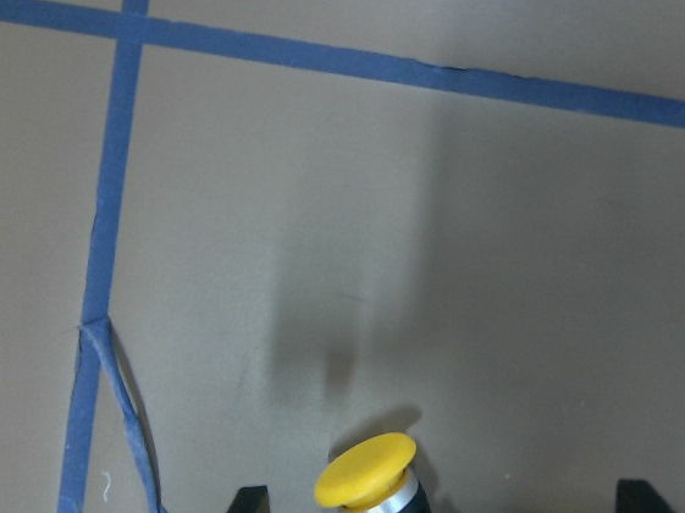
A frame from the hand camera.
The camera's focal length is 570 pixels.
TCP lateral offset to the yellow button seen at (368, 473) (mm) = left 21
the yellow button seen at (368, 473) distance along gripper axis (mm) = 24
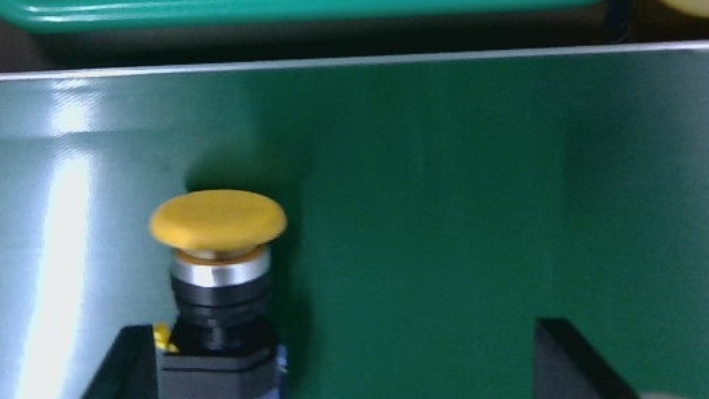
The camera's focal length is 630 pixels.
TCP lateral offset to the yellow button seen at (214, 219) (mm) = left 33
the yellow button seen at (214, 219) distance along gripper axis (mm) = 15
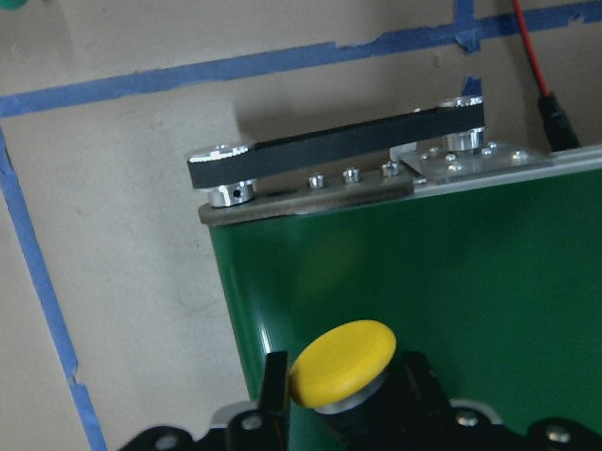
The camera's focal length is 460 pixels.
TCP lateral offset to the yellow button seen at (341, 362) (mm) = left 2
